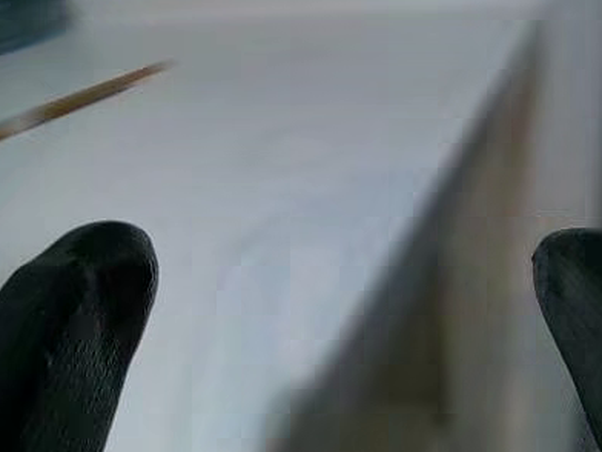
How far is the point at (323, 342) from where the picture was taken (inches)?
It's 8.3 inches away.
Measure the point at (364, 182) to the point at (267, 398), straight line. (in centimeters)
About 12.0 centimeters, straight-line.
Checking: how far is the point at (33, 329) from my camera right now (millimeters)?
That's 69 millimeters.
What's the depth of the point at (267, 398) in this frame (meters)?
About 0.196 meters from the camera.
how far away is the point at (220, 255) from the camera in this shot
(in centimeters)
It's roughly 25.7 centimeters from the lens.
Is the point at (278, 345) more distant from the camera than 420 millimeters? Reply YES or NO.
NO
